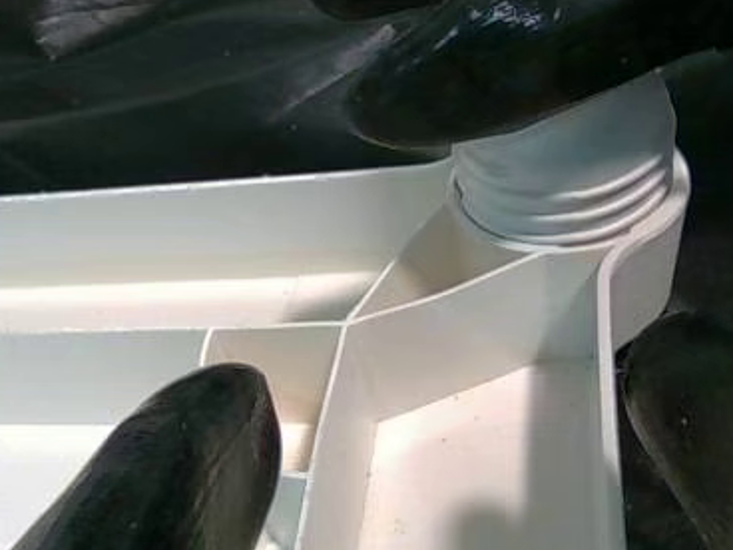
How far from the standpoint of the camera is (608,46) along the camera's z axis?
4.77 inches

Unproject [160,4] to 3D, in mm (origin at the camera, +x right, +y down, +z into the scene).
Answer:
(-82, -107, 328)

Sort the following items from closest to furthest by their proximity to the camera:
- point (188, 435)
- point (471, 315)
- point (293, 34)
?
point (188, 435), point (471, 315), point (293, 34)

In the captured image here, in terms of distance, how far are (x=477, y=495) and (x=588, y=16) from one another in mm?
89

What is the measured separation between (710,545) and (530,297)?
77mm

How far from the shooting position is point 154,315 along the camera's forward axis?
0.701 feet

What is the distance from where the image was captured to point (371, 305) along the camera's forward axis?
0.544 ft

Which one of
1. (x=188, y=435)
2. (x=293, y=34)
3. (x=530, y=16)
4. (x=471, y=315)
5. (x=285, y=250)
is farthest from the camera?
(x=293, y=34)

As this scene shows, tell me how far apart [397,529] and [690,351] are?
8.3 centimetres

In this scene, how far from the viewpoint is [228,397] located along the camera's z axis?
0.09 metres

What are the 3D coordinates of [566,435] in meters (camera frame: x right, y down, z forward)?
(0.039, 0.031, 0.157)

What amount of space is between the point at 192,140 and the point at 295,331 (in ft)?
0.39

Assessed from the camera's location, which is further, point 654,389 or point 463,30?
point 463,30

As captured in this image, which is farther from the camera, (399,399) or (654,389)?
(399,399)

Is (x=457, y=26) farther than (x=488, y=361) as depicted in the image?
No

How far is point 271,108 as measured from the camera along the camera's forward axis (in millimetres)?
264

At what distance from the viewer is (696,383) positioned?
0.09 meters

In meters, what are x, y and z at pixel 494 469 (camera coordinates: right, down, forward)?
(0.025, 0.038, 0.158)

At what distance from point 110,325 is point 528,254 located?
0.376 feet

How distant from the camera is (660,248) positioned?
160mm

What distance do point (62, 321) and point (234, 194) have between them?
62mm

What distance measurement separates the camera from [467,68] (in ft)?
0.41

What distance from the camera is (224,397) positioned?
89mm
